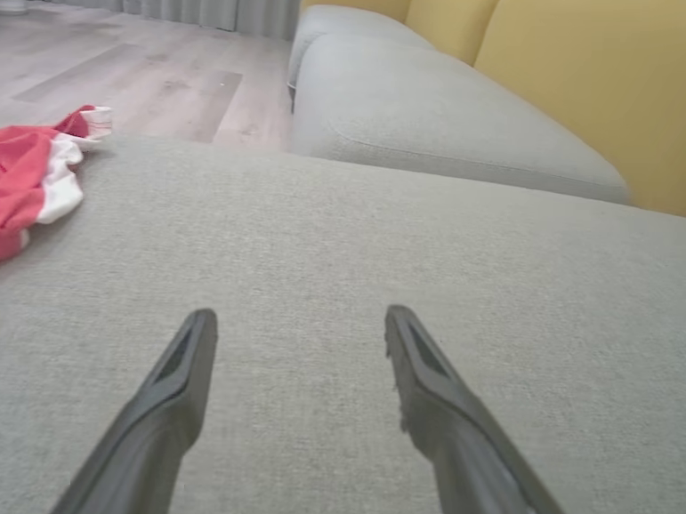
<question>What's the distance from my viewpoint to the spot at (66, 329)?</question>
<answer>8 inches.</answer>
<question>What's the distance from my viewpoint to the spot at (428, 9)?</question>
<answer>89 inches.</answer>
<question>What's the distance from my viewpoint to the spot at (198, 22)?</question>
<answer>134 inches.</answer>
